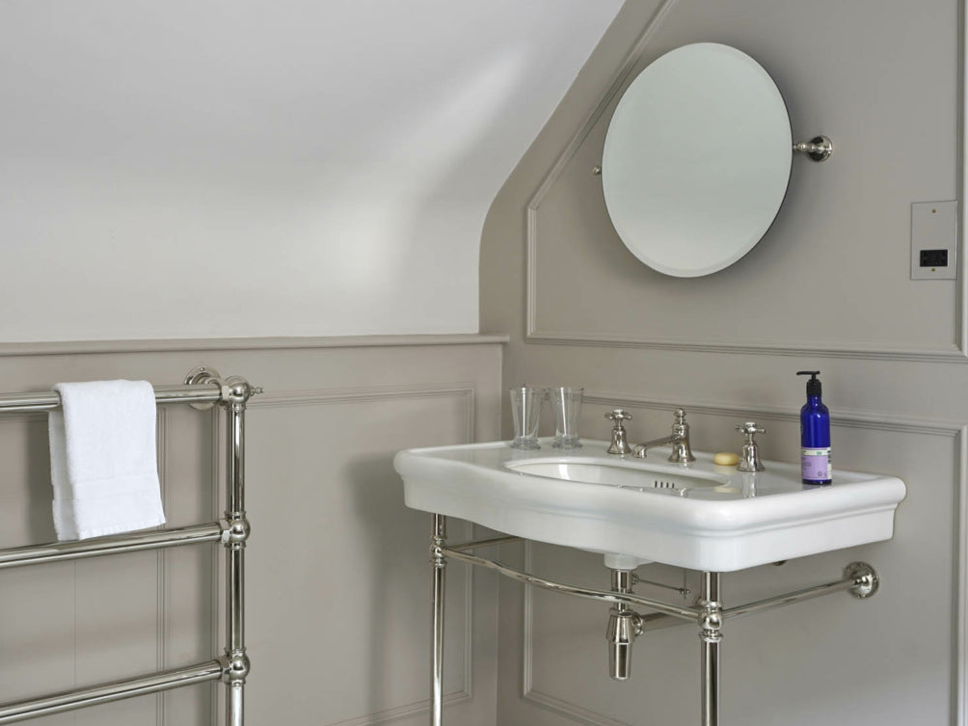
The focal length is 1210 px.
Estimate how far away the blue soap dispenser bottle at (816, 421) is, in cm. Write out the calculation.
Opposite edges: (813, 371), (817, 485)
Actual size ≈ 20.1 cm
Apparent size = √((817 − 813)² + (485 − 371)²) = 114 px
Depth = focal length × actual size / apparent size = 1210 × 20.1 / 114 = 213.3 cm
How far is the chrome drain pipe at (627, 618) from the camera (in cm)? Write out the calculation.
Opposite edges: (628, 569), (621, 680)
Actual size ≈ 20.6 cm
Apparent size = √((628 − 621)² + (680 − 569)²) = 111 px
Depth = focal length × actual size / apparent size = 1210 × 20.6 / 111 = 224.6 cm
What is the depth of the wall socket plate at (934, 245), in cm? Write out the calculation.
Opposite edges: (934, 201), (934, 279)
Actual size ≈ 13.6 cm
Apparent size = 279 − 201 = 78 px
Depth = focal length × actual size / apparent size = 1210 × 13.6 / 78 = 211.0 cm
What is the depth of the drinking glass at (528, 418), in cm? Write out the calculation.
Opposite edges: (526, 386), (526, 449)
Actual size ≈ 13.6 cm
Apparent size = 449 − 386 = 63 px
Depth = focal length × actual size / apparent size = 1210 × 13.6 / 63 = 261.2 cm
